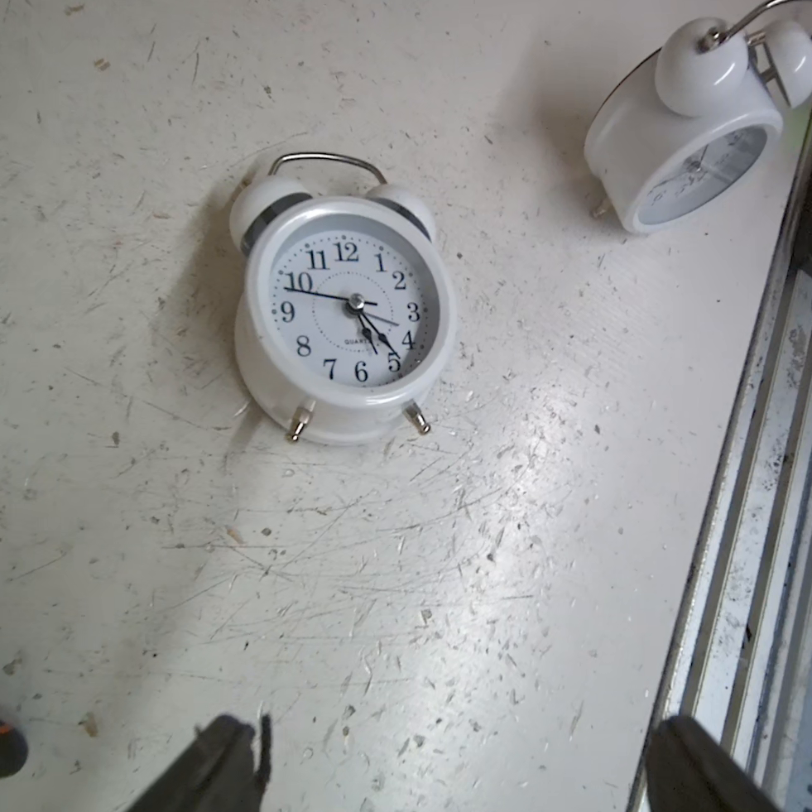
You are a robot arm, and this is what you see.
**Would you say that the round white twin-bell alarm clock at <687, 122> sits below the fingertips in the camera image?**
No.

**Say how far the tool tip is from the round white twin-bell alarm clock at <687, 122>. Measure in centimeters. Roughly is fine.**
25 centimetres.

